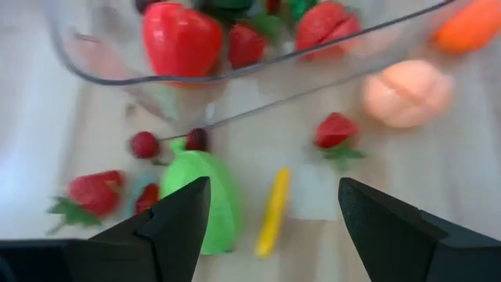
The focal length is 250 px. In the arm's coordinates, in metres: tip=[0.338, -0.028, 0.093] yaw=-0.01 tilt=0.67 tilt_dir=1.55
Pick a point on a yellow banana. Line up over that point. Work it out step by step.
Yellow banana: pixel (279, 197)
Spot straight below the gripper: (266, 204)
Offset right in the picture ≈ 0.010 m
Offset up in the picture ≈ 0.005 m
Picture right, in the arm's axes = (cos(yaw), sin(yaw)) = (cos(-0.01), sin(-0.01)) = (1.000, -0.010)
Picture up, in the arm's axes = (-sin(yaw), cos(yaw)) = (0.010, 1.000)
Move = offset right × picture right + offset up × picture up = 0.010 × (1.000, -0.010) + 0.005 × (0.010, 1.000) = (0.010, 0.005) m
Target = tip + move = (0.338, -0.028) + (0.010, 0.005) = (0.348, -0.023) m
Length of the move = √(0.010² + 0.005²) = 0.011 m
Lined up before moving (within 0.02 m)? 0.011 < 0.02, so yes
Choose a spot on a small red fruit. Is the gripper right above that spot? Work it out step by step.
Small red fruit: pixel (145, 144)
Spot straight below the gripper: (266, 204)
Offset right in the picture ≈ -0.088 m
Offset up in the picture ≈ 0.042 m
Picture right, in the arm's axes = (cos(yaw), sin(yaw)) = (cos(-0.01), sin(-0.01)) = (1.000, -0.010)
Picture up, in the arm's axes = (-sin(yaw), cos(yaw)) = (0.010, 1.000)
Move = offset right × picture right + offset up × picture up = -0.088 × (1.000, -0.010) + 0.042 × (0.010, 1.000) = (-0.088, 0.043) m
Target = tip + move = (0.338, -0.028) + (-0.088, 0.043) = (0.250, 0.015) m
Length of the move = √((-0.088)² + 0.043²) = 0.098 m
Lined up (within 0.02 m)? 0.098 ≥ 0.02, so no
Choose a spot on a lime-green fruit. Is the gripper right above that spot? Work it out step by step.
Lime-green fruit: pixel (196, 164)
Spot straight below the gripper: (266, 204)
Offset right in the picture ≈ -0.046 m
Offset up in the picture ≈ 0.023 m
Picture right, in the arm's axes = (cos(yaw), sin(yaw)) = (cos(-0.01), sin(-0.01)) = (1.000, -0.010)
Picture up, in the arm's axes = (-sin(yaw), cos(yaw)) = (0.010, 1.000)
Move = offset right × picture right + offset up × picture up = -0.046 × (1.000, -0.010) + 0.023 × (0.010, 1.000) = (-0.046, 0.023) m
Target = tip + move = (0.338, -0.028) + (-0.046, 0.023) = (0.292, -0.005) m
Length of the move = √((-0.046)² + 0.023²) = 0.051 m
Lined up (within 0.02 m)? 0.051 ≥ 0.02, so no
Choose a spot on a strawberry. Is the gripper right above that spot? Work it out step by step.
Strawberry: pixel (247, 43)
Spot straight below the gripper: (266, 204)
Offset right in the picture ≈ -0.013 m
Offset up in the picture ≈ 0.117 m
Picture right, in the arm's axes = (cos(yaw), sin(yaw)) = (cos(-0.01), sin(-0.01)) = (1.000, -0.010)
Picture up, in the arm's axes = (-sin(yaw), cos(yaw)) = (0.010, 1.000)
Move = offset right × picture right + offset up × picture up = -0.013 × (1.000, -0.010) + 0.117 × (0.010, 1.000) = (-0.012, 0.117) m
Target = tip + move = (0.338, -0.028) + (-0.012, 0.117) = (0.326, 0.089) m
Length of the move = √((-0.012)² + 0.117²) = 0.118 m
Lined up (within 0.02 m)? 0.118 ≥ 0.02, so no
